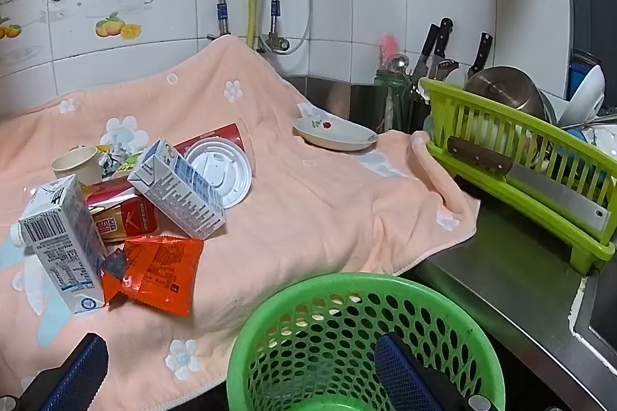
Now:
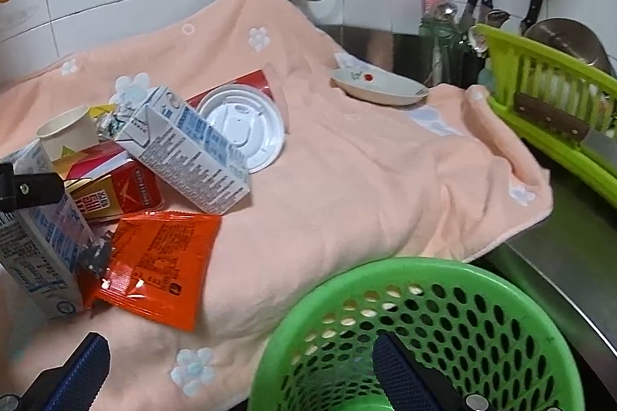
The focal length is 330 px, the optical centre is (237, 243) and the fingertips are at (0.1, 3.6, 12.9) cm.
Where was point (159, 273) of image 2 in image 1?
[163, 277]
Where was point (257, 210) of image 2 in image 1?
[230, 236]
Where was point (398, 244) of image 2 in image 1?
[338, 263]
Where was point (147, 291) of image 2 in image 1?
[154, 289]
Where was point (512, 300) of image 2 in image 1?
[435, 303]
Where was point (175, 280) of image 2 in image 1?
[174, 282]
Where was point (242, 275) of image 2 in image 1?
[219, 283]
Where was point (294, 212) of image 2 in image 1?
[258, 238]
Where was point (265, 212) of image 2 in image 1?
[236, 238]
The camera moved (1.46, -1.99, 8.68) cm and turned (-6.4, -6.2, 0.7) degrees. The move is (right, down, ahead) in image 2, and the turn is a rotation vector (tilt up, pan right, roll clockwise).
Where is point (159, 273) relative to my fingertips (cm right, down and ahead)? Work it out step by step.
Same point in image 1: (163, 277)
Lens distortion: small
With the camera's turn undone = (163, 277) rotated by (6.4, 6.2, -0.7) degrees = (200, 240)
Shift in x = 200 - 159 = 41 px
Pixels from centre = 200 - 237 = -37 px
Depth = (focal length * move right - pixels from centre * move ahead) / shift = (330 * 1.46 - (-37) * 8.68) / 41 = (481.8 - (-321.16)) / 41 = 802.96 / 41 = 19.6 cm
Right of the camera = (x - centre x) * depth / focal length = (159 - 237) * 19.6 / 330 = -4.6 cm
Down from the camera = (y - centre y) * depth / focal length = (273 - 243) * 19.6 / 330 = 1.8 cm
Offset = (right, down, depth) - fingertips = (-4.6, 1.8, 19.6) - (0.1, 3.6, 12.9) = (-4.7, -1.8, 6.7) cm
Between the fingers? no
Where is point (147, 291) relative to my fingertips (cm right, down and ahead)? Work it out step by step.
Same point in image 1: (154, 289)
Lens distortion: small
With the camera's turn undone = (154, 289) rotated by (6.4, 6.2, -0.7) degrees = (192, 252)
Shift in x = 192 - 147 = 45 px
Pixels from centre = 192 - 237 = -45 px
Depth = (focal length * move right - pixels from centre * move ahead) / shift = (330 * 1.46 - (-45) * 8.68) / 45 = (481.8 - (-390.6)) / 45 = 872.4 / 45 = 19.4 cm
Right of the camera ≈ -5.5 cm
Down from the camera ≈ 2.9 cm
Offset = (right, down, depth) - fingertips = (-5.5, 2.9, 19.4) - (0.1, 3.6, 12.9) = (-5.6, -0.7, 6.5) cm
Between the fingers? no
